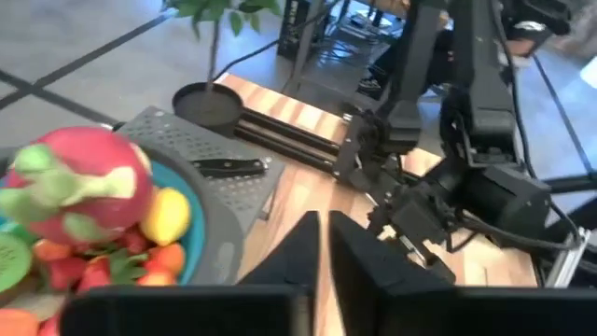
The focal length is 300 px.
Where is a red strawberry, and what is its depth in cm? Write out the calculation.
Pixel: (65, 269)
Endpoints: (66, 258), (69, 285)
Size in the image = √((69 - 66)² + (285 - 258)²) = 27 px
Real size ≈ 1.8 cm
Distance from the camera = focal length · real size / size in the image = 300 · 1.8 / 27 = 20.0 cm
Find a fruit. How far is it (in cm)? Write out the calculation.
Pixel: (164, 224)
Endpoints: (155, 242), (181, 193)
Size in the image = √((181 - 155)² + (242 - 193)²) = 55 px
Real size ≈ 4.5 cm
Distance from the camera = focal length · real size / size in the image = 300 · 4.5 / 55 = 24.5 cm
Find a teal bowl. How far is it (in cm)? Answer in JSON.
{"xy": [166, 177], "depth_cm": 27.9}
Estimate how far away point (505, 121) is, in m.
0.335
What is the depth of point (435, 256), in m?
0.375
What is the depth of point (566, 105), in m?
2.956
